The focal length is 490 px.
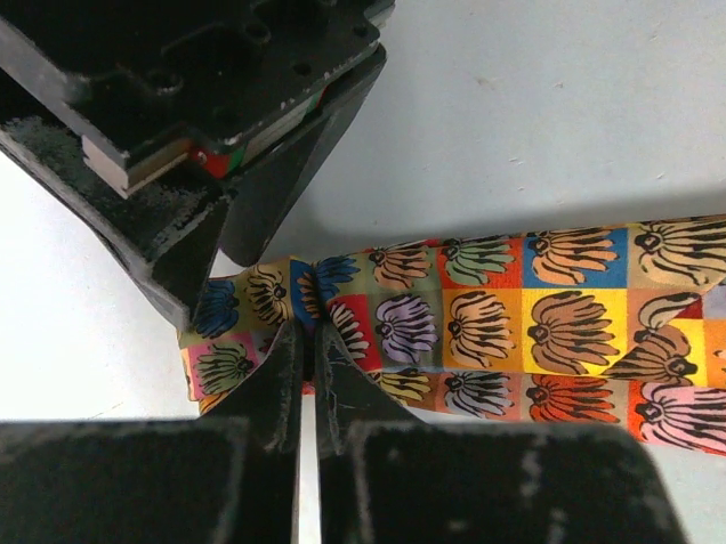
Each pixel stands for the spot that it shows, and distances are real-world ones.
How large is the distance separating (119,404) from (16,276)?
111 mm

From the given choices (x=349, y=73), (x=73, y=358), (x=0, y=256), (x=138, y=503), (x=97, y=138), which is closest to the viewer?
(x=138, y=503)

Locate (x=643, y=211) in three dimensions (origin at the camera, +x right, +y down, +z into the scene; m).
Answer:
(0.064, -0.014, 0.117)

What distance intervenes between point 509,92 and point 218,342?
10.8cm

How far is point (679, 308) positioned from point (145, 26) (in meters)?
0.112

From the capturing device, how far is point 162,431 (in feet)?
0.107

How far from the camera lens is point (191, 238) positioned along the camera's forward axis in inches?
3.53

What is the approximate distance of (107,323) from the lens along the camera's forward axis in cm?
21.6

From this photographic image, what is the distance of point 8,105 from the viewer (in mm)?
79

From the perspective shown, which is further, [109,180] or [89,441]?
[109,180]

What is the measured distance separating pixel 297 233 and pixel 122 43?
3.89 inches

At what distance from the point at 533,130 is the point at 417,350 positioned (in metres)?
0.064

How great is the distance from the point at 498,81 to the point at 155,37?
0.092 meters

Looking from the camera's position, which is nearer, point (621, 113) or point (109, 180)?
point (109, 180)

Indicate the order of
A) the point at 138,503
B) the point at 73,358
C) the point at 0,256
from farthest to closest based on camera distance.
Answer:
the point at 0,256, the point at 73,358, the point at 138,503

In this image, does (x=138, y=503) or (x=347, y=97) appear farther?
(x=347, y=97)

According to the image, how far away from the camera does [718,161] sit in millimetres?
111

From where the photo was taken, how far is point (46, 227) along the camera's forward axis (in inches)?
9.51

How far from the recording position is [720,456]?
11.1cm

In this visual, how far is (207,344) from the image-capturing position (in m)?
0.147

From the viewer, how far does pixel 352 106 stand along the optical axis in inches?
4.72

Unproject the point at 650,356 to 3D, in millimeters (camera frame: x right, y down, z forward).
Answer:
(60, 18, 108)

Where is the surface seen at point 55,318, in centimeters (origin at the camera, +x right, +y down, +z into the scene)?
(-15.8, 2.4, 23.7)
